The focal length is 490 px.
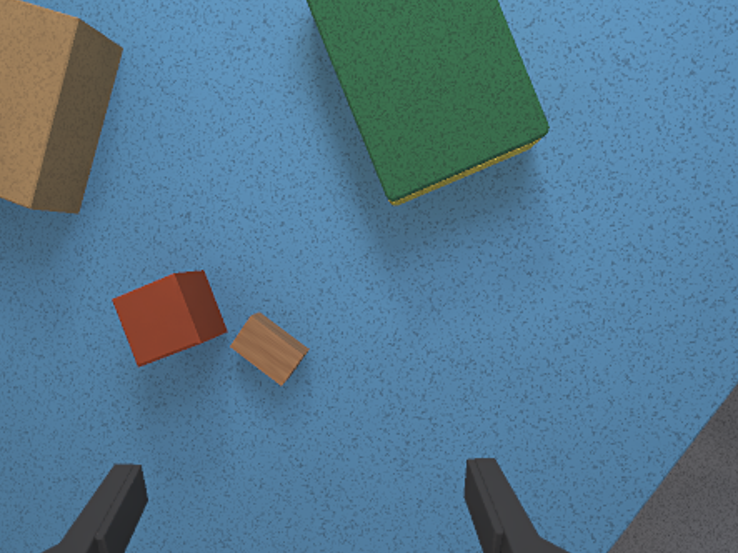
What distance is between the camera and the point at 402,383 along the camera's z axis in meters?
0.248

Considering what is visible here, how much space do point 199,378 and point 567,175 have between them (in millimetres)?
212

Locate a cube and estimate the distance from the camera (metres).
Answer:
(169, 315), 0.220 metres

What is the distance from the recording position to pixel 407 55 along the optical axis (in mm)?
209

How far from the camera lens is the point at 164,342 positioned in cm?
22.1

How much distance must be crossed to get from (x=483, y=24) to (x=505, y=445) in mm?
191

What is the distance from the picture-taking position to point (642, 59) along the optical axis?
0.229 metres

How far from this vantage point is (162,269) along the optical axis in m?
0.257

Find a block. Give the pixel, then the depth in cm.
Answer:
(269, 347), 23.9 cm

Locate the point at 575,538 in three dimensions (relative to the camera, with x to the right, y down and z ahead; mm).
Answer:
(99, 127, 244)

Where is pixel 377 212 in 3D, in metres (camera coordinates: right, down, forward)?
(0.003, -0.032, 0.244)

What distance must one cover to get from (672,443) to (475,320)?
10.4 cm

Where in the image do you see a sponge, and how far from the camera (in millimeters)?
[427,79], 208 millimeters

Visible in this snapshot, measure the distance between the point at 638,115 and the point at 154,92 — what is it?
0.237 metres

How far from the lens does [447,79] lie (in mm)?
208

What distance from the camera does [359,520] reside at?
0.254 metres

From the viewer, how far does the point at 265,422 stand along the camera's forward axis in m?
0.256
